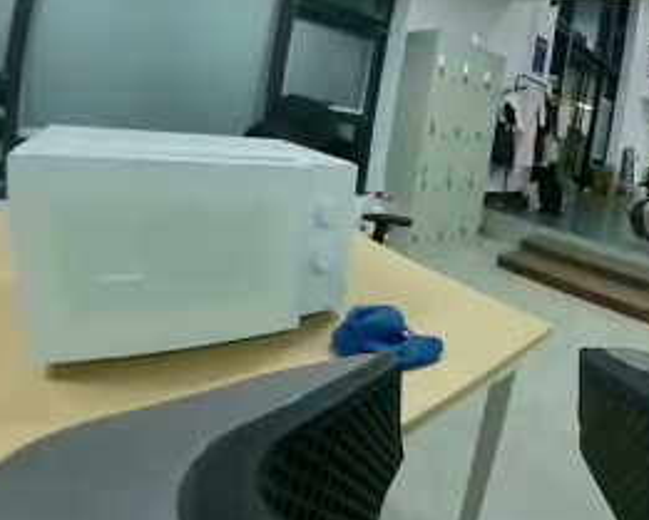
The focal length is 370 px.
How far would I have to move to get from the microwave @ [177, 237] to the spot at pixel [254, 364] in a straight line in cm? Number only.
19.9
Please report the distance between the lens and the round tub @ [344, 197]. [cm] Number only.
no round tub in view
